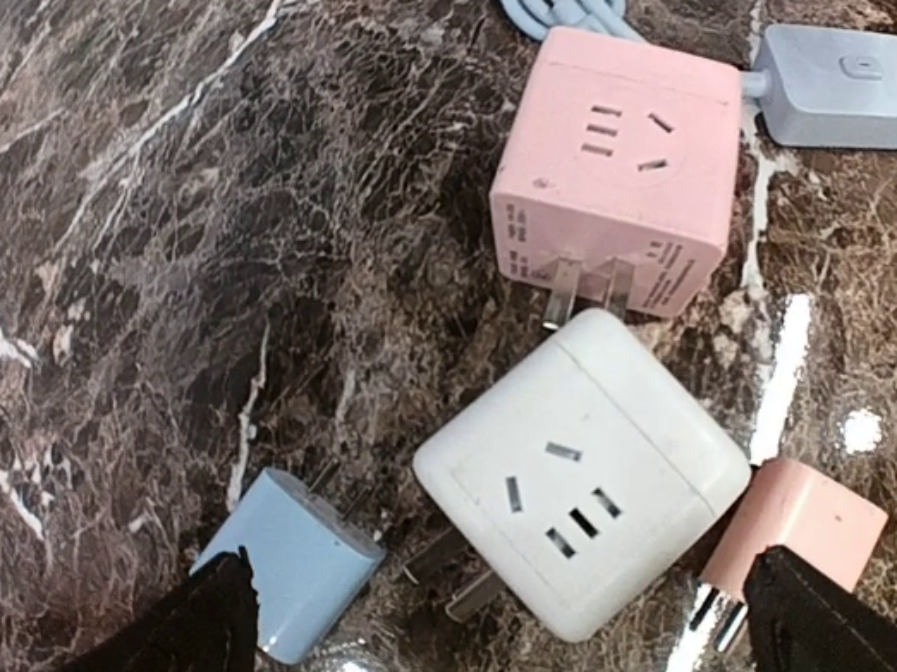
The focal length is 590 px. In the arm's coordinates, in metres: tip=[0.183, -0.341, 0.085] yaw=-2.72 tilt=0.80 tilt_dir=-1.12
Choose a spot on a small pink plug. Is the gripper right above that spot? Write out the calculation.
Small pink plug: pixel (798, 509)
Where the gripper would land: (512, 579)
Error right in the picture ≈ 0.078 m
Error up in the picture ≈ 0.009 m
Picture right, in the arm's axes = (cos(yaw), sin(yaw)) = (cos(-2.72), sin(-2.72)) = (-0.912, -0.409)
Picture up, in the arm's axes = (-sin(yaw), cos(yaw)) = (0.409, -0.912)
Move = error right · picture right + error up · picture up = 0.078 · (-0.912, -0.409) + 0.009 · (0.409, -0.912) = (-0.067, -0.040) m
New position = tip + move = (0.183, -0.341) + (-0.067, -0.040) = (0.116, -0.381) m
Length of the move = √((-0.067)² + (-0.040)²) = 0.078 m
Lined up (within 0.02 m)? 0.078 ≥ 0.02, so no
